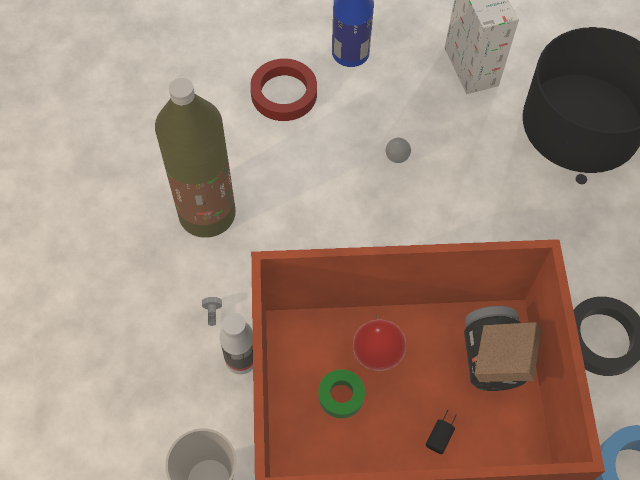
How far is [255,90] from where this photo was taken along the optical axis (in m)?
1.446

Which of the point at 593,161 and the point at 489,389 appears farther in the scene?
the point at 593,161

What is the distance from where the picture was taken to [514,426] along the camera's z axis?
1.215m

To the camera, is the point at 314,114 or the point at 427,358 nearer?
the point at 427,358

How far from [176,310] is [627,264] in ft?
2.203

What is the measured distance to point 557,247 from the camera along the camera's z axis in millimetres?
1154

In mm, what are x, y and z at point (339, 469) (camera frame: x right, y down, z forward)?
(26, 305, 1185)

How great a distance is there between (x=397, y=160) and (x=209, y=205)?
1.025ft

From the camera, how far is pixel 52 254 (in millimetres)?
1332

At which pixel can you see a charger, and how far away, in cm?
(440, 436), 119.1 cm

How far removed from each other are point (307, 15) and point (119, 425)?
2.518ft

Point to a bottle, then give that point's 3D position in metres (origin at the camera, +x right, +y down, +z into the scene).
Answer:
(196,161), at (-0.161, -0.102, 1.161)

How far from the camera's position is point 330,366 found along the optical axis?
125.2 cm

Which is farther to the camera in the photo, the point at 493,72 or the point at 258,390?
the point at 493,72

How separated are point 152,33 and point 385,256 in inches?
25.52

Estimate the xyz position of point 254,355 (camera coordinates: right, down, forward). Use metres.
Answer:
(-0.079, 0.140, 1.082)

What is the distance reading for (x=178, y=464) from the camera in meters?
1.133

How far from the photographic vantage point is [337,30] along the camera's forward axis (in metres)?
1.436

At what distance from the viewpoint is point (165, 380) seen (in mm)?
1243
